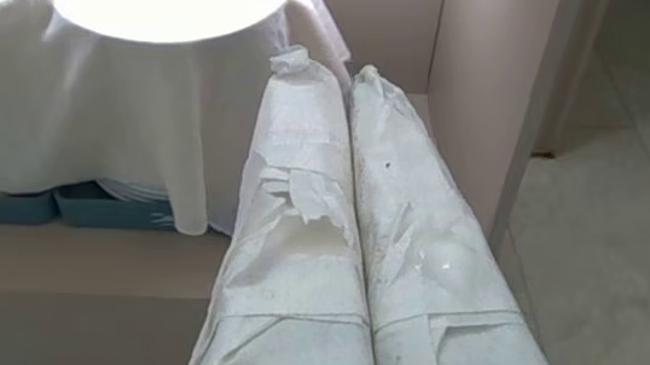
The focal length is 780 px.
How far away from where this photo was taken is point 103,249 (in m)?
0.845

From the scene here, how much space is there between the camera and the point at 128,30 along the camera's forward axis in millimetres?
698

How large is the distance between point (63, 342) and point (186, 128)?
0.314m

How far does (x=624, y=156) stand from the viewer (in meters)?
1.597

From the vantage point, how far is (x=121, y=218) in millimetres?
857

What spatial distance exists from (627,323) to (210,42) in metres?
0.929

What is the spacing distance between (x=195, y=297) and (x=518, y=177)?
349mm

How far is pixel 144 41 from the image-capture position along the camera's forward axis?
694 mm

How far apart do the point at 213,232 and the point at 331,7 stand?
335mm

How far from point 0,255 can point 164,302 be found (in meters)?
0.188

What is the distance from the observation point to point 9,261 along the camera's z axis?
82.4 centimetres

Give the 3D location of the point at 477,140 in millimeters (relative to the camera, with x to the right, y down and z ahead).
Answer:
(150, -42, 783)

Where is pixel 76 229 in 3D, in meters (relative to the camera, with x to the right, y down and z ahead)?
(-0.277, 0.051, 0.859)

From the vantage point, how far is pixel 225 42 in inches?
28.09

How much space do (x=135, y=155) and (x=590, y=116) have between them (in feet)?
3.842

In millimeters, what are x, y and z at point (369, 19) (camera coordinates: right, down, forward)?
(56, -211, 1009)

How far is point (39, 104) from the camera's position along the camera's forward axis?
74.7 centimetres

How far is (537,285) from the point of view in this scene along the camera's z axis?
1.358 metres
